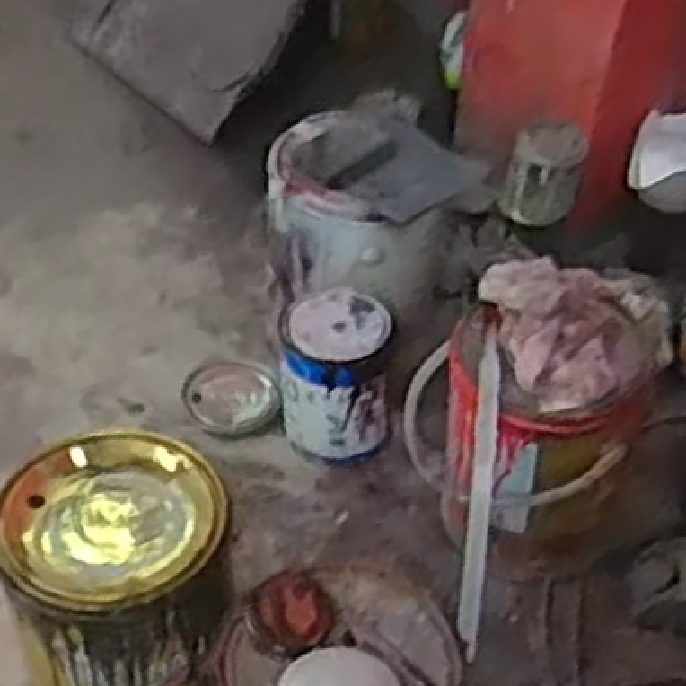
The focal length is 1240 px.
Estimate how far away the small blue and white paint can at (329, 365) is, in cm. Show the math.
Opposite edges: (339, 287), (338, 464)
Actual span: about 16.2 cm
Span in the image = sqrt((339 - 338)^2 + (464 - 287)^2) = 177 px
Depth = focal length * actual span / span in the image = 1240 * 16.2 / 177 = 113.5 cm
